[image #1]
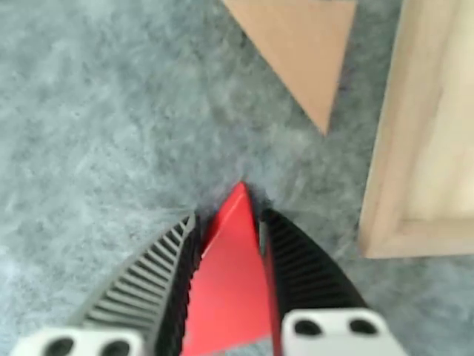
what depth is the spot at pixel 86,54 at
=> That's 90 millimetres.
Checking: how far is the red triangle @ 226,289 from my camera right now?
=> Depth: 126 millimetres.
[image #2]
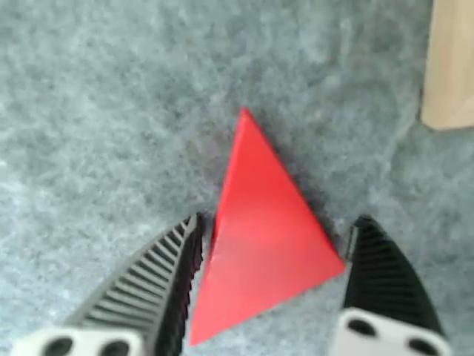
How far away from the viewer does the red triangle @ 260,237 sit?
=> It's about 116 millimetres away.
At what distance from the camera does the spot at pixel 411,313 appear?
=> About 77 millimetres.
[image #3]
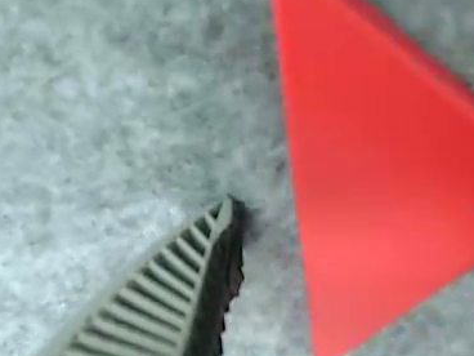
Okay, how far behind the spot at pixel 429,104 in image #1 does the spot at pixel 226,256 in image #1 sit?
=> Around 24 millimetres, I think.
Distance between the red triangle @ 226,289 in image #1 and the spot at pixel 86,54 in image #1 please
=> Close to 91 millimetres.
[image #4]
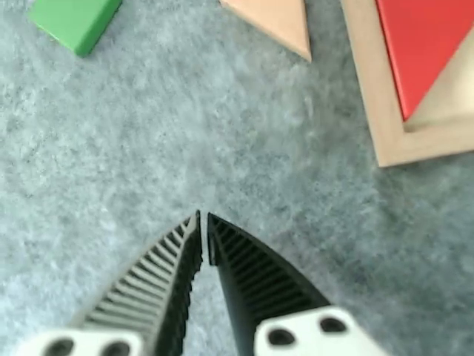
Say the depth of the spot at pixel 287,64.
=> Looks like 143 millimetres.
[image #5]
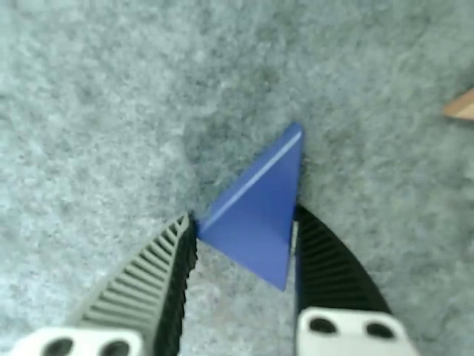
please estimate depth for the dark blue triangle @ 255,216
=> Roughly 111 millimetres from the viewpoint.
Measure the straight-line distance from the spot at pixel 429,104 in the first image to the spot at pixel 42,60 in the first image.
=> Roughly 107 millimetres in a straight line.
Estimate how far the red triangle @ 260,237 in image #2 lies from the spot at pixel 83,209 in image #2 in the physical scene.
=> roughly 63 millimetres
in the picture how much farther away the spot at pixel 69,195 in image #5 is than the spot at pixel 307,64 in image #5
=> 22 millimetres behind.
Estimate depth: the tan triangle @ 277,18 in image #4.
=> It's about 131 millimetres away.
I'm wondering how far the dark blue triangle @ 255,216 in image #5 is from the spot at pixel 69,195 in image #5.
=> They're about 65 millimetres apart.
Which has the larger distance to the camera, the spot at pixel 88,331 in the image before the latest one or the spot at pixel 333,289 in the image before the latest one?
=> The spot at pixel 333,289 in the image before the latest one, it's more distant.
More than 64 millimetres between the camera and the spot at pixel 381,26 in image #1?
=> Yes
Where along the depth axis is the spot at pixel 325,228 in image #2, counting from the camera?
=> Roughly 127 millimetres from the viewpoint.
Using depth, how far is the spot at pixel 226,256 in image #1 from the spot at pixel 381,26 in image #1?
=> Best guess: 84 millimetres.
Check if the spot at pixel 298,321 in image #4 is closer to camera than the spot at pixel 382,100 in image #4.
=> Yes
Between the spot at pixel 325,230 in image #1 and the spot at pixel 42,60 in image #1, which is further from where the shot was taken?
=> The spot at pixel 325,230 in image #1 is further away.
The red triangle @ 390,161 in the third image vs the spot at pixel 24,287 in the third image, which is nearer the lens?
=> I'd say the red triangle @ 390,161 in the third image.
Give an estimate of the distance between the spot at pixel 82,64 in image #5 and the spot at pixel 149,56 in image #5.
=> Roughly 20 millimetres.
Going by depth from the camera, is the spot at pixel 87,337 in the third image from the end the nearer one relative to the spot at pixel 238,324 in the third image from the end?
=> Yes
